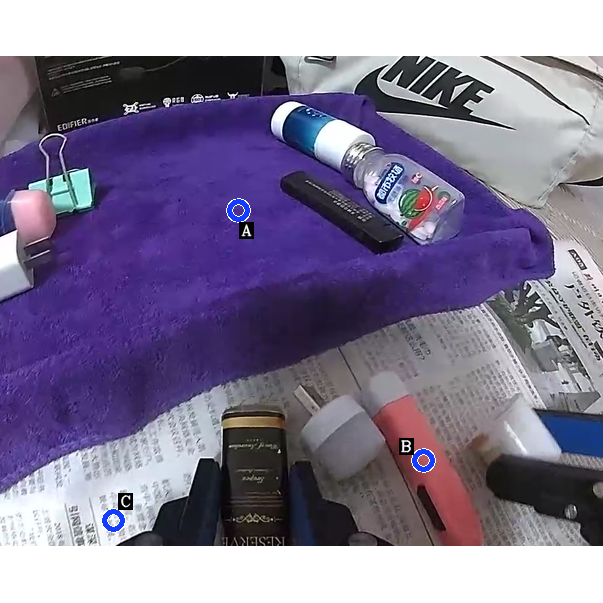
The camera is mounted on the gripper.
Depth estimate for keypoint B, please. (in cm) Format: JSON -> {"answer_cm": 11.9}
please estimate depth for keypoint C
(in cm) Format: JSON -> {"answer_cm": 9.7}
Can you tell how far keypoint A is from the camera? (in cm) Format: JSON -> {"answer_cm": 21.0}
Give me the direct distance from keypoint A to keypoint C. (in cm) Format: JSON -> {"answer_cm": 17.1}
